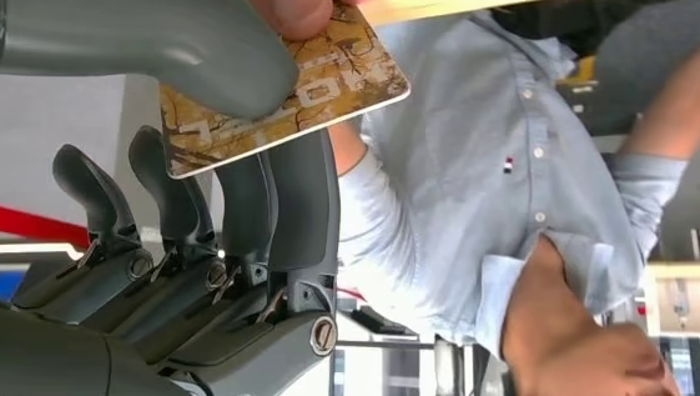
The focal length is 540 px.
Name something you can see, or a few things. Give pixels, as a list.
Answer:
- gold patterned card (286, 105)

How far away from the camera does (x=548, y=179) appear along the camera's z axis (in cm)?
64.1

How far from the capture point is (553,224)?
2.087ft

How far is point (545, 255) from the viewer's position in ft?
2.055

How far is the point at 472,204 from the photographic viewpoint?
0.634 meters
